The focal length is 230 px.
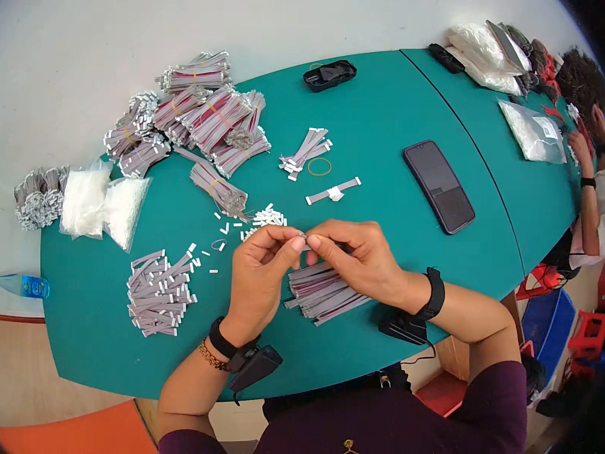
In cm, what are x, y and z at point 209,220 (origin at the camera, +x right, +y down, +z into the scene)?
(-15.1, -1.1, 35.7)

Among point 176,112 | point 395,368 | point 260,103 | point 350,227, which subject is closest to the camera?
point 350,227

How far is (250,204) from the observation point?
35.8 cm

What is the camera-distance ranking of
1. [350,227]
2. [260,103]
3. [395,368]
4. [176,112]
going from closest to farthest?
[350,227]
[176,112]
[260,103]
[395,368]

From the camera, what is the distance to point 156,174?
1.279 ft

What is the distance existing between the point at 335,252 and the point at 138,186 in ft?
1.26

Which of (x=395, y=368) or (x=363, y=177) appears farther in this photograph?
(x=395, y=368)

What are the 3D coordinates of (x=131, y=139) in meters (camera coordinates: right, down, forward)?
(-0.317, -0.165, 0.325)

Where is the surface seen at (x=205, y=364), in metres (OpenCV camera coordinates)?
(-0.120, 0.179, 0.242)

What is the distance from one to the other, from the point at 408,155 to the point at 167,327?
0.50 metres

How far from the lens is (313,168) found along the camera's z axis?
1.196 feet

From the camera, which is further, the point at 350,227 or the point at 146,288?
the point at 146,288

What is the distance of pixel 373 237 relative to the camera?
0.22 meters

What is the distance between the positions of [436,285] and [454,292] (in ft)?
0.15

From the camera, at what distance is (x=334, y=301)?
0.30 metres

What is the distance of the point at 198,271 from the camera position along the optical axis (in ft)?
1.10

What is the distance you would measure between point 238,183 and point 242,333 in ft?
0.79

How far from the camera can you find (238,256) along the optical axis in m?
0.25

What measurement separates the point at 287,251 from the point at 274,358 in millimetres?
120

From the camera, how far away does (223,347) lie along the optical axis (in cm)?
23.0

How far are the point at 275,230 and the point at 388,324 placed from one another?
184 millimetres

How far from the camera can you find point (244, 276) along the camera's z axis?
233 mm

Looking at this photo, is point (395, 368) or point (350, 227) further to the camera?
point (395, 368)
